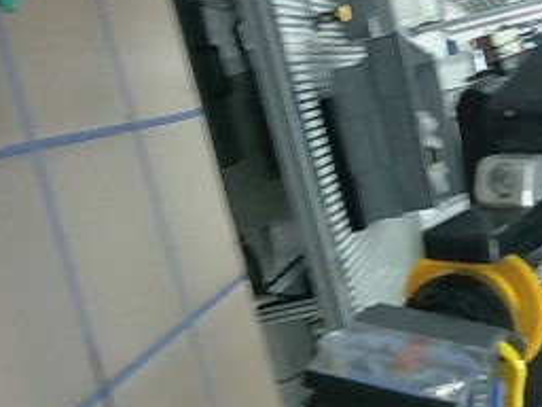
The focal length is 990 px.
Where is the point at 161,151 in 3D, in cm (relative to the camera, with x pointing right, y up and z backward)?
(-12.3, 6.0, -117.6)

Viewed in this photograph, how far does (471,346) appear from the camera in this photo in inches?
11.12

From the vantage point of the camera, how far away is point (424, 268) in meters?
0.33

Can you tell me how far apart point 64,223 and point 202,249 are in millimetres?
303

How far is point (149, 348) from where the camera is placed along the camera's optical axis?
1.05 metres

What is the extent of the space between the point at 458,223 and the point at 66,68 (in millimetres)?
754

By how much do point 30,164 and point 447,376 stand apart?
27.72 inches

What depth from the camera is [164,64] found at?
4.064 feet

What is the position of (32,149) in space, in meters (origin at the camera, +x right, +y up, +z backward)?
(-0.208, 0.049, -0.925)

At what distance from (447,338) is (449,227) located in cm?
4.5

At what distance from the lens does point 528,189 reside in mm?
274

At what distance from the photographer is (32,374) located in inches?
33.52

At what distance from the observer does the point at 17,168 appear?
0.90 metres

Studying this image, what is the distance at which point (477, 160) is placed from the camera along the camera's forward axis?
30.1cm

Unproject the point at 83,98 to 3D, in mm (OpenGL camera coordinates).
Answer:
(-185, 106, -1036)

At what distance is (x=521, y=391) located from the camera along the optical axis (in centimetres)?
29.1
